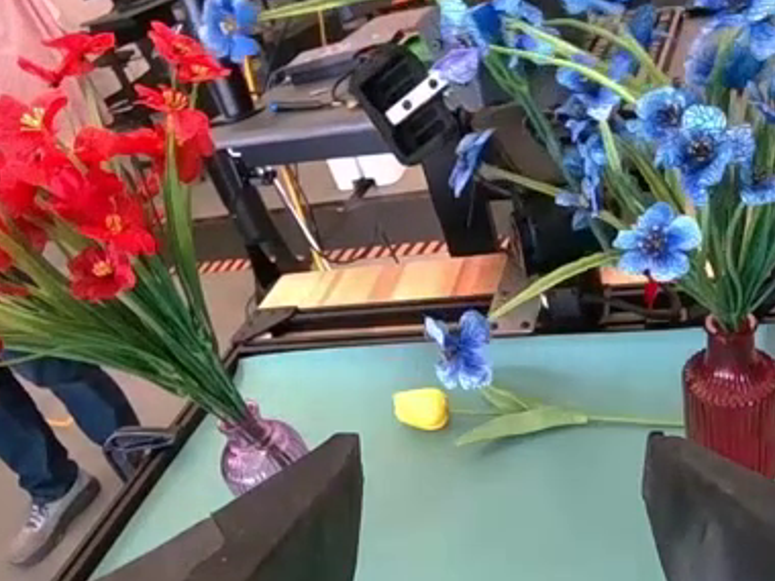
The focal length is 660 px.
(1) If the gripper visits the purple vase near (260, 453) and then comes home, is the homeward part of the trip rightward as seen from the wrist camera?
Solution: Yes
(2) If this image were split down the middle into two tiles, which tile would lack the purple vase near (260, 453), right or left?
Solution: Right
